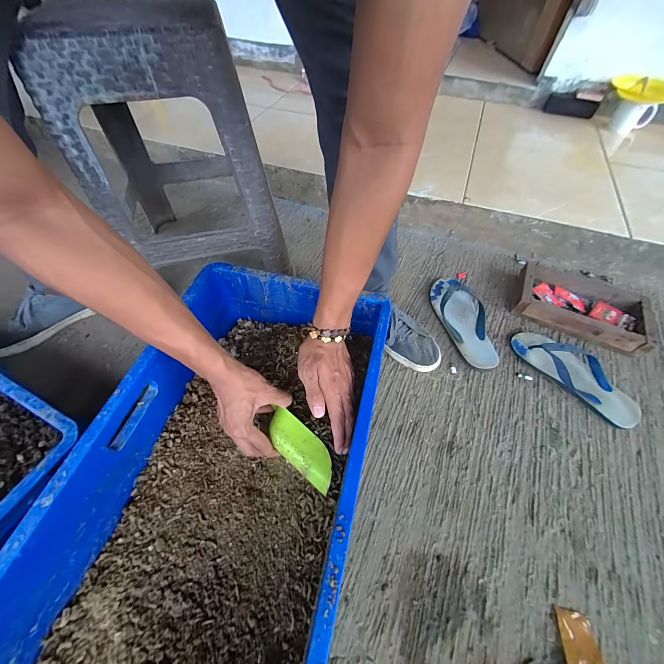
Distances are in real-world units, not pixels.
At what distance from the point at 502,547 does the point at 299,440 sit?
36.8 centimetres

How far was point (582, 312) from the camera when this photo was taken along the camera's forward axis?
2.218 feet

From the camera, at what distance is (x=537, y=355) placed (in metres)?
0.618

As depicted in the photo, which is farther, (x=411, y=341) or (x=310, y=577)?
(x=411, y=341)

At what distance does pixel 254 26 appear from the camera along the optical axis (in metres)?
1.387

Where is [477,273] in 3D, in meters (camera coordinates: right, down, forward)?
(0.399, -0.160, 0.786)

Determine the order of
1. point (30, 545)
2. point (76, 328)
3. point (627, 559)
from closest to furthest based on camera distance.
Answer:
point (30, 545), point (627, 559), point (76, 328)

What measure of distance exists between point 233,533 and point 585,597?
1.718ft

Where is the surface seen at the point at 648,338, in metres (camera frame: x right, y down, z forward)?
(0.673, 0.014, 0.610)

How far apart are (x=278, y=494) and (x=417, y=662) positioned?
0.915 ft

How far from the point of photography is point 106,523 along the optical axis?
38.4 centimetres

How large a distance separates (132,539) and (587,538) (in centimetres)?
68.6

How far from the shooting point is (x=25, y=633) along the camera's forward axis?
0.305 meters

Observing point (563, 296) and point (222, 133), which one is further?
point (563, 296)

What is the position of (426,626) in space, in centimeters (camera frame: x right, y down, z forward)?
(13.2, 41.1, 40.0)

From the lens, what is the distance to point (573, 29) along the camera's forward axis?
0.979m

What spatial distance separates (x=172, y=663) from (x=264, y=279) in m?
0.509

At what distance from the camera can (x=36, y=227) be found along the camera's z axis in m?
0.228

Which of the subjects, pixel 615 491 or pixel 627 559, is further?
pixel 615 491

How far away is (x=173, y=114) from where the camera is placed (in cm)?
166.2

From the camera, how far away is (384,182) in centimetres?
26.0

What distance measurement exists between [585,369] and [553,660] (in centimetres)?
49.5

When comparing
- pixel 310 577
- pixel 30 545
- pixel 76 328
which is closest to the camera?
pixel 30 545
